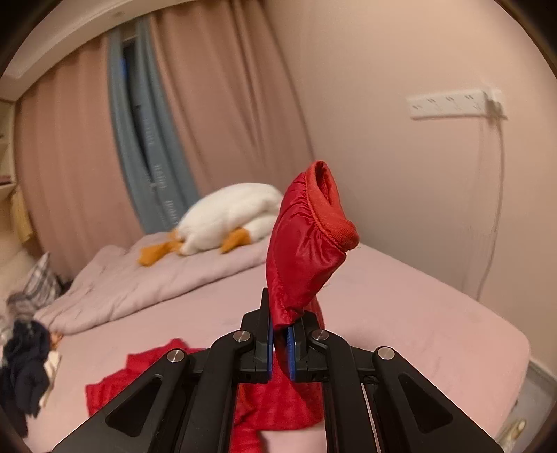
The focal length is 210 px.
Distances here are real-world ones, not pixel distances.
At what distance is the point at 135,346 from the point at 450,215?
1.19 metres

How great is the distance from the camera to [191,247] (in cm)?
83.6

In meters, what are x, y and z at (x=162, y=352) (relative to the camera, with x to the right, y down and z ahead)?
(-0.274, 0.268, 0.409)

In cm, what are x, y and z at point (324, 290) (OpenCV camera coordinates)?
(12.0, 13.1, 53.4)

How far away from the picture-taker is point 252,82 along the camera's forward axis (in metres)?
1.17

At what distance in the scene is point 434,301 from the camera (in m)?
0.36

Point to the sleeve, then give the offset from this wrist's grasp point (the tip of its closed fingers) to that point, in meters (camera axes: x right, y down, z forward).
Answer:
(310, 243), offset (0.010, -0.035, -0.053)

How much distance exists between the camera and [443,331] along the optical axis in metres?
0.29

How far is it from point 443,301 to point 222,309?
1.871ft

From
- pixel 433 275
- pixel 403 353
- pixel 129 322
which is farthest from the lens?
pixel 433 275

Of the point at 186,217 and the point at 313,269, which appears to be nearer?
the point at 313,269

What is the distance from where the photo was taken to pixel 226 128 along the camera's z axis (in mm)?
1238

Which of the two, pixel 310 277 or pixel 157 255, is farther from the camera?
pixel 157 255

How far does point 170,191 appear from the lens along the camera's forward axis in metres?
1.25

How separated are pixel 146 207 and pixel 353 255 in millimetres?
1261

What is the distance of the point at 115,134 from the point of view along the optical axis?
3.201 ft

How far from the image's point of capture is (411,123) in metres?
0.64

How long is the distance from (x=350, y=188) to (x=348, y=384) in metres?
1.29
